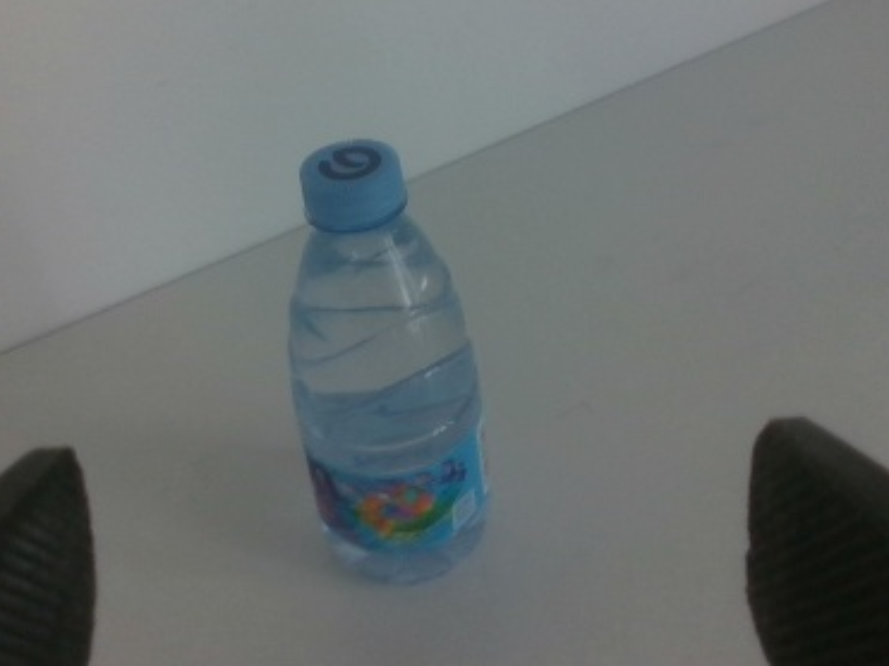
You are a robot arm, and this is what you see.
<question>Moving forward 100 mm along where it's aimed, does the hand stay short of the bottle?</question>
<answer>Yes.</answer>
<question>The bottle sideways from the fingers: how far? Answer in a sentence.</question>
<answer>Measured left/right from the fingertips, the bottle sits 7 mm to the left.</answer>
